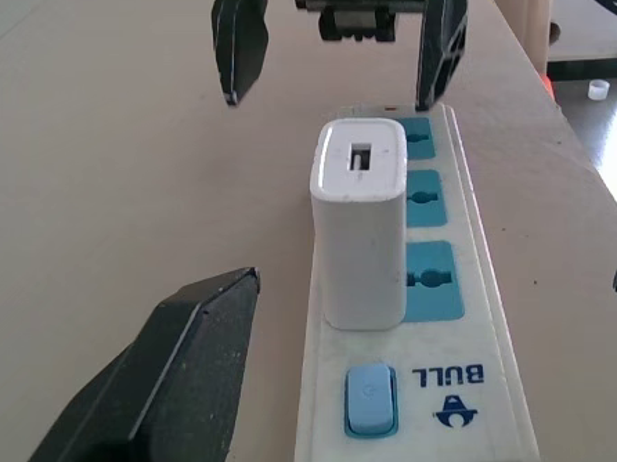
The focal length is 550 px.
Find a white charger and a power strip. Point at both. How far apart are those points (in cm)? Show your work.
White charger: at (358, 176), depth ≈ 13.3 cm
Power strip: at (457, 453), depth ≈ 12.7 cm
Gap across the image ≈ 6.9 cm
Depth gap = 13.3 - 12.7 = 0.6 cm
Total distance = √(gap across the image² + depth gap²) = √(6.9² + 0.6²) = 6.9 cm
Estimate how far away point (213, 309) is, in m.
0.079
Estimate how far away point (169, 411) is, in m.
0.064
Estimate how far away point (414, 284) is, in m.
0.171
